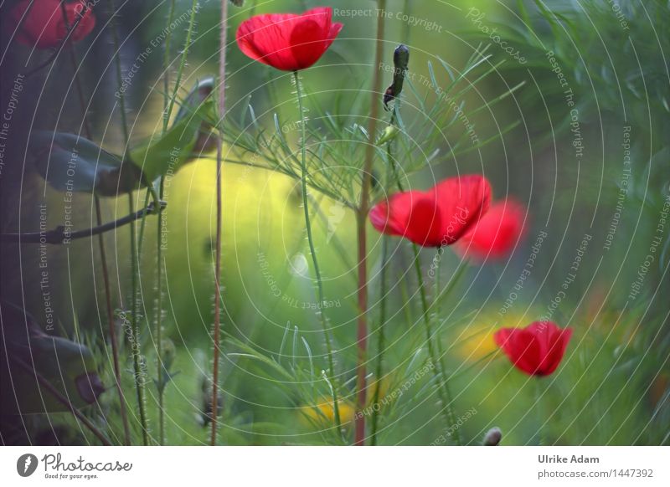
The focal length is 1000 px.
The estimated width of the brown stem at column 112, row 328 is 0.3 cm.
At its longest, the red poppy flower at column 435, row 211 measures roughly 6.2 cm.
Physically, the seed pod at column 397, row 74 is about 3.5 cm in length.
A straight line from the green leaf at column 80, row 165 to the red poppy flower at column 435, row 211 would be 18.7 cm long.
